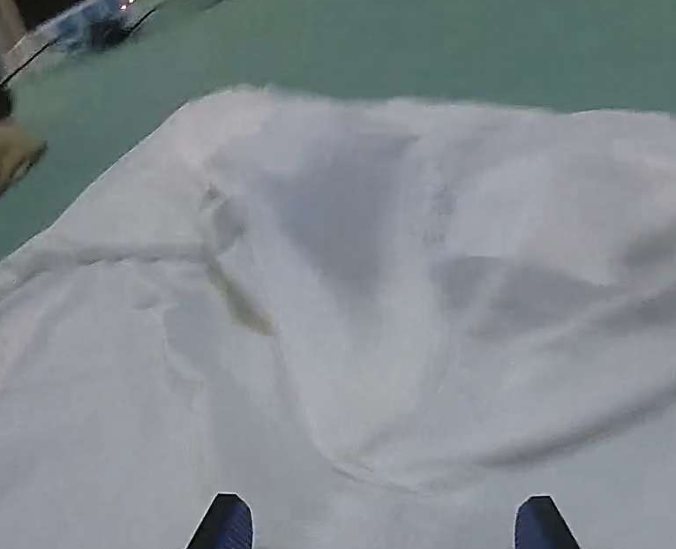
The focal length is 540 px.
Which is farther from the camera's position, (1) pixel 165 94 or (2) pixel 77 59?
(2) pixel 77 59

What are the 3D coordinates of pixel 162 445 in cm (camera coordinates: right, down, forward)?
(-7.1, 6.5, 20.1)

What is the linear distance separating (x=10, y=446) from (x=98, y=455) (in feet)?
0.189

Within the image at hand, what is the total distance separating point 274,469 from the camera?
181 millimetres

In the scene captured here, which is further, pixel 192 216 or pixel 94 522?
pixel 192 216

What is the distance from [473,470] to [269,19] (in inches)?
23.98

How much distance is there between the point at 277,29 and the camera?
1.893ft

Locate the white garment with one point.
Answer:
(432, 334)

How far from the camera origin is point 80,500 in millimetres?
188

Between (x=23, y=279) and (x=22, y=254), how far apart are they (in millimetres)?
28

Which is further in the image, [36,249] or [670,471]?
[36,249]

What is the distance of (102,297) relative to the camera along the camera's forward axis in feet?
0.905

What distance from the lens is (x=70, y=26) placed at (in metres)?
0.687

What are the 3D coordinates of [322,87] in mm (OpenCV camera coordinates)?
(-14, -154, 430)

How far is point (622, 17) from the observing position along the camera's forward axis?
49.1 centimetres

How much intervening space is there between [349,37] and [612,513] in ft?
1.597

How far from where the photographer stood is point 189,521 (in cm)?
17.4

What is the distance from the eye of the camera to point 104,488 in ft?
0.625
